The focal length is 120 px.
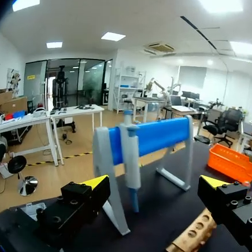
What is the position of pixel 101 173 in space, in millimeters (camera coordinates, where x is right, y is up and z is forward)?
(-46, -84, 207)

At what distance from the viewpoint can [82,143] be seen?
2.328 metres

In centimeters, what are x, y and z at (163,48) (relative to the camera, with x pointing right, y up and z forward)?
(111.6, 271.1, 347.9)

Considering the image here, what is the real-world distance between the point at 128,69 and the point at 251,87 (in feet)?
16.176

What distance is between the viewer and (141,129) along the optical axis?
0.819ft

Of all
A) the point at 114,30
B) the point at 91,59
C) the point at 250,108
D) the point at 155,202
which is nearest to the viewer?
the point at 155,202

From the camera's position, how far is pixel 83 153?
198.7 centimetres

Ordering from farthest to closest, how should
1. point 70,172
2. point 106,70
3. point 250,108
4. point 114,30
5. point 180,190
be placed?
point 106,70, point 250,108, point 114,30, point 70,172, point 180,190

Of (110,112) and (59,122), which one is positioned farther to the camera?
(110,112)

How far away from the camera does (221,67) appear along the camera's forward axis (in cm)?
339.9

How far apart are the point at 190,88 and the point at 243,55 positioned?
3.465 metres

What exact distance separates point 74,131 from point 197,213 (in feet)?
9.795

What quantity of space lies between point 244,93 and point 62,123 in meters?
6.144

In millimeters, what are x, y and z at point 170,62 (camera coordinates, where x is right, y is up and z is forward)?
(1989, 3147, 5153)

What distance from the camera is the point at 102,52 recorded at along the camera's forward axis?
4.854 m

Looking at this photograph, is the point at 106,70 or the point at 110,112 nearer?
the point at 110,112

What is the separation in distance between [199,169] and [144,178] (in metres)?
0.281

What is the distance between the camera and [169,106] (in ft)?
7.667

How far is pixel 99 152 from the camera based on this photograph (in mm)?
205

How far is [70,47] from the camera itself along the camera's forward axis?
3.702 m

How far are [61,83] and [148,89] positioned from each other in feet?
7.132

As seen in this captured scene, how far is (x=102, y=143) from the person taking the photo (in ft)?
0.664

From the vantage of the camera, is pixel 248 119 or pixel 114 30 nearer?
pixel 114 30
